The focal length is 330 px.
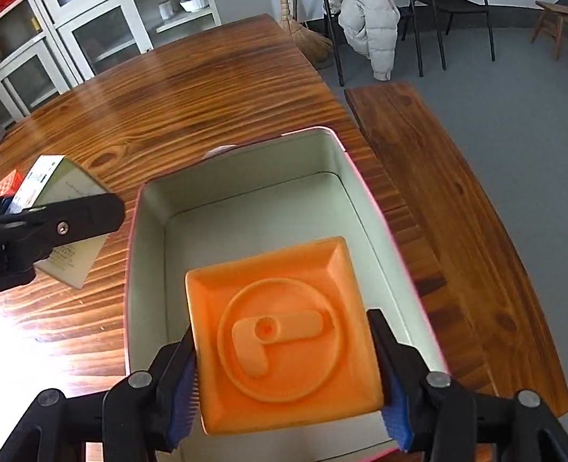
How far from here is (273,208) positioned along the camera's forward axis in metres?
0.30

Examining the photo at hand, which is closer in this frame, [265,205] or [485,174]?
[265,205]

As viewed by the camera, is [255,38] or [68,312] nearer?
[68,312]

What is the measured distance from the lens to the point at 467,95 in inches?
59.72

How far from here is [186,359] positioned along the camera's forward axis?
0.292 ft

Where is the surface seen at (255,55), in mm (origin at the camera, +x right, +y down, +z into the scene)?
(-51, -313, 522)

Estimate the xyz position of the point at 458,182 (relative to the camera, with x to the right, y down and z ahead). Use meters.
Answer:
(0.387, -0.107, 0.649)

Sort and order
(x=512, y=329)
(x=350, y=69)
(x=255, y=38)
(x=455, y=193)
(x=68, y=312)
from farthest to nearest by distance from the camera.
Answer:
(x=350, y=69)
(x=455, y=193)
(x=255, y=38)
(x=512, y=329)
(x=68, y=312)

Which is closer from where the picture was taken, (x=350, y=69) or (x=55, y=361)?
(x=55, y=361)

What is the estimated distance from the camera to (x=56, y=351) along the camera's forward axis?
250 millimetres

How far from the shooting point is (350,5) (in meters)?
1.39

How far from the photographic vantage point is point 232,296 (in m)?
0.10

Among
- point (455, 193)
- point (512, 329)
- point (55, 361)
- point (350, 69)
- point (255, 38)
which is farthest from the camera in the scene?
point (350, 69)

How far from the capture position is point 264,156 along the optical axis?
285 mm

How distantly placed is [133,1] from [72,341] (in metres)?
1.62

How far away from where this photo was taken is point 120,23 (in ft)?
4.28

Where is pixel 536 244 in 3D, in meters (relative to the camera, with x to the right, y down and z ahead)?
(0.961, 0.049, 0.972)

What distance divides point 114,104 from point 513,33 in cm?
317.0

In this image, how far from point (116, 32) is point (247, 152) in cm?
169.2

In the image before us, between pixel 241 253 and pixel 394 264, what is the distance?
5.15 inches

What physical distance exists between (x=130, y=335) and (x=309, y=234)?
0.16 metres

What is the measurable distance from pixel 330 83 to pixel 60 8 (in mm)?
1544

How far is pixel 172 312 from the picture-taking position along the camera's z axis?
25.3 cm
